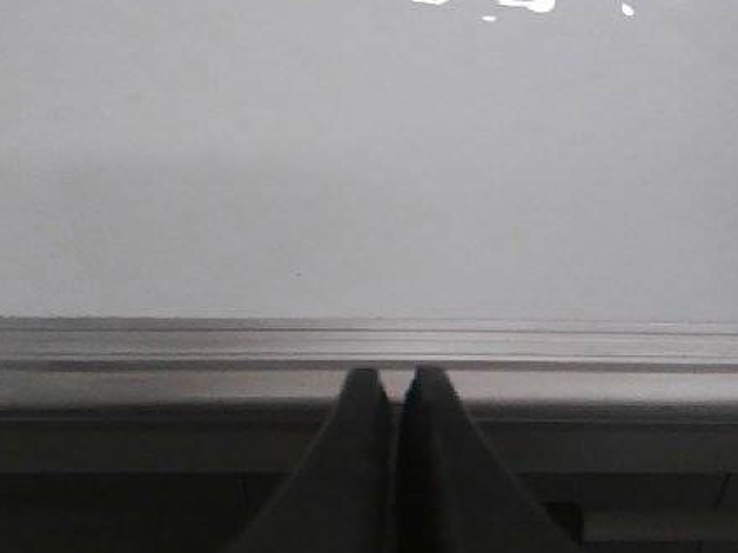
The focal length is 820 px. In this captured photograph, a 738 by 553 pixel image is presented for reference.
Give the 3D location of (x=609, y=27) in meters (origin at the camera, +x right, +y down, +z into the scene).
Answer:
(0.057, -0.059, 0.191)

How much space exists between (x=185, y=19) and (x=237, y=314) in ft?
0.23

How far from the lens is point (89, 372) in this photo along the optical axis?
0.597ft

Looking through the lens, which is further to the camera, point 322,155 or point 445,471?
point 322,155

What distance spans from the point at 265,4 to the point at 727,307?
12.8 centimetres

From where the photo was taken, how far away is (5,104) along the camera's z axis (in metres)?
0.19

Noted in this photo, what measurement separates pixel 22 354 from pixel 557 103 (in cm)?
13.2

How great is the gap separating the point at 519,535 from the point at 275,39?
0.14 meters

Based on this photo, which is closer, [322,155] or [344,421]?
[344,421]

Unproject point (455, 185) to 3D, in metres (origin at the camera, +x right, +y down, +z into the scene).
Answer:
(0.020, -0.021, 0.190)

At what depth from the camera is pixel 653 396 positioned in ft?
0.60

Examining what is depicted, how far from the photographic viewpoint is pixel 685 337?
18.6 centimetres

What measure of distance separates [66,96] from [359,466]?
0.457 feet

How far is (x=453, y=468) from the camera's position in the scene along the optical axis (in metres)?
0.09

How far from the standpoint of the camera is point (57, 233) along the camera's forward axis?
190mm

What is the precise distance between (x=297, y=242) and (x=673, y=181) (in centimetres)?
8.8

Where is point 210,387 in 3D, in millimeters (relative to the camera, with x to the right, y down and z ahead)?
(-34, 23, 181)

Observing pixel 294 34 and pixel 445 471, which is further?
pixel 294 34

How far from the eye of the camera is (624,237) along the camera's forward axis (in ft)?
0.62

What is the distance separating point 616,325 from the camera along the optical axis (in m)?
0.19

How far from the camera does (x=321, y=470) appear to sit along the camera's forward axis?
8.7 centimetres
